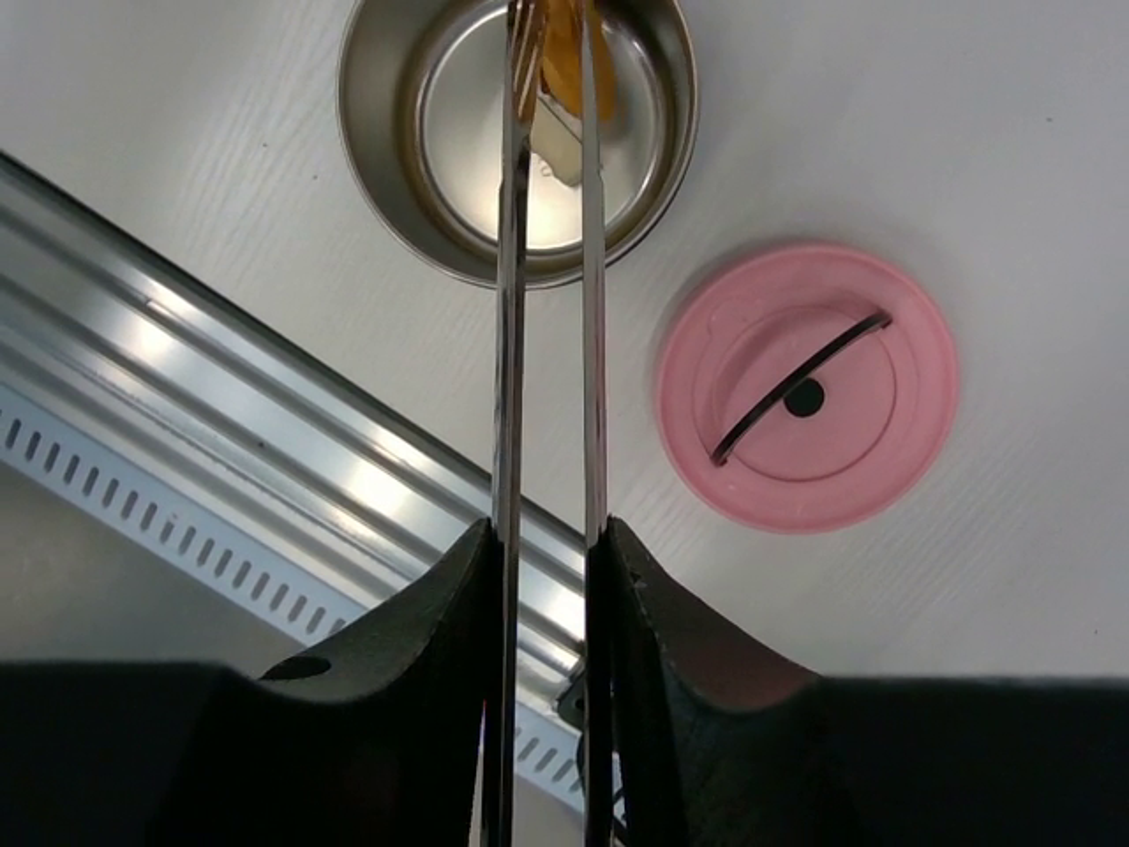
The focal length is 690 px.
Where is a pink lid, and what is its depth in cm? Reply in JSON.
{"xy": [837, 454], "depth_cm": 29.4}
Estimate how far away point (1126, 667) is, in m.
0.323
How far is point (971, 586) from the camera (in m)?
0.319
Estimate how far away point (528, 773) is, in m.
0.368
